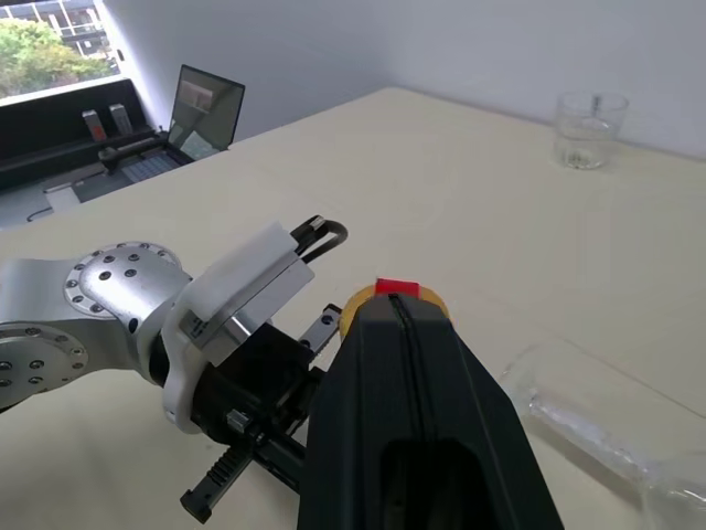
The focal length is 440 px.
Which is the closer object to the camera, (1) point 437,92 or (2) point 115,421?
(2) point 115,421

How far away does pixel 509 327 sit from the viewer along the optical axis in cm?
36.5

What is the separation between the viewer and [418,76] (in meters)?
0.810

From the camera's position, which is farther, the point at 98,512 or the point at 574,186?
the point at 574,186

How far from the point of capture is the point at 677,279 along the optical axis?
0.384 m

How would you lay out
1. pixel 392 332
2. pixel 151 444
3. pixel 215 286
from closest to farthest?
pixel 392 332
pixel 215 286
pixel 151 444

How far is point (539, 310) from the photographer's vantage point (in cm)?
37.5

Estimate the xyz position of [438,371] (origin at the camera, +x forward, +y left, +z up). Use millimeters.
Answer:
(66, -14, -16)

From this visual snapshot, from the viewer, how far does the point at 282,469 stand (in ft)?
0.606

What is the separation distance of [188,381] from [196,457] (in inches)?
5.94

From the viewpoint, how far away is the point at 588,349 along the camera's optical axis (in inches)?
13.37

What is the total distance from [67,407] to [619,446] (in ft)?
1.314

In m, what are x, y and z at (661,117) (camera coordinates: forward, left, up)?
(0.550, -0.398, 0.188)

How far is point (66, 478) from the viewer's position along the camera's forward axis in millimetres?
304

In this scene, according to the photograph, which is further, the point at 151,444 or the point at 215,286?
the point at 151,444

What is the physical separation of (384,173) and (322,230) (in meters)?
0.421

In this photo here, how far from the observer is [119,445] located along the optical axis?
0.320m

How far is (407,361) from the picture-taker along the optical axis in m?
0.067

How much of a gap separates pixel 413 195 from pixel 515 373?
27.4 cm

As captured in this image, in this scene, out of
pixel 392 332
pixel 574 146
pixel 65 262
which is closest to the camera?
pixel 392 332

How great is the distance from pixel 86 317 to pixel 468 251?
34.9 centimetres

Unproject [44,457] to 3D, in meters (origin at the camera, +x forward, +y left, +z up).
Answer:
(0.318, 0.224, -0.141)

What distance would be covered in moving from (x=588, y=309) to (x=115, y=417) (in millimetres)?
396
